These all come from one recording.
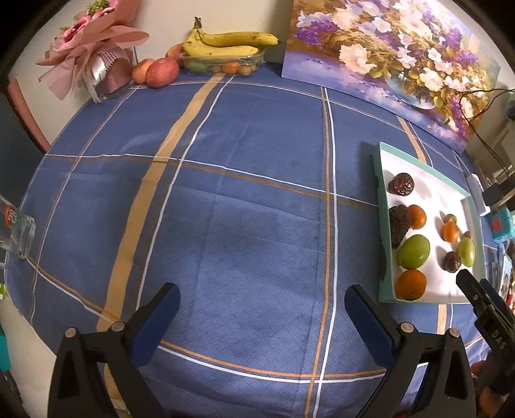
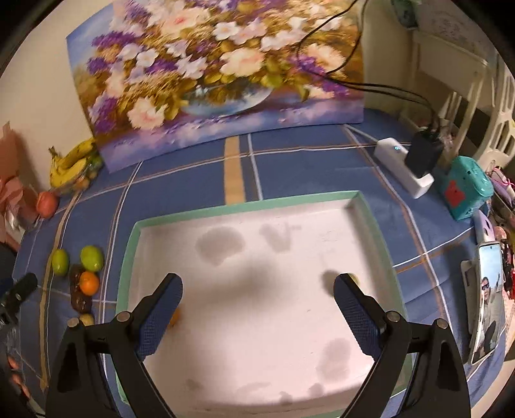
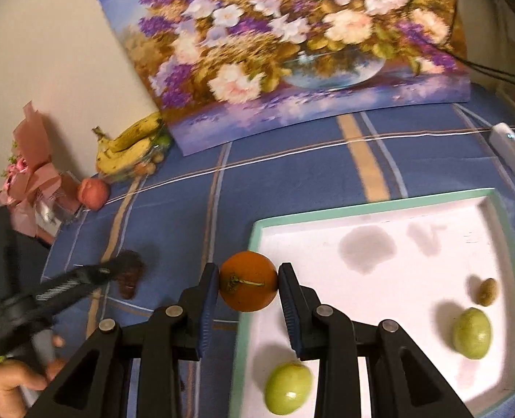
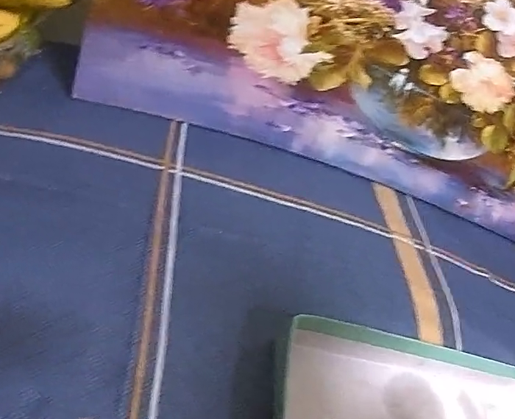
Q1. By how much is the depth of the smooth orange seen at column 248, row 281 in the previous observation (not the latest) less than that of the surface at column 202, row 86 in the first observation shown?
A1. 19.8 cm.

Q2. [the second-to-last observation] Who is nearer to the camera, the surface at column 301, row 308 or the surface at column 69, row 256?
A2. The surface at column 301, row 308.

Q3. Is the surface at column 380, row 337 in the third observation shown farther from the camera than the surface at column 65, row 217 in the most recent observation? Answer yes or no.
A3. No.

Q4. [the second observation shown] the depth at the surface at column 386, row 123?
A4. Approximately 35.7 cm.

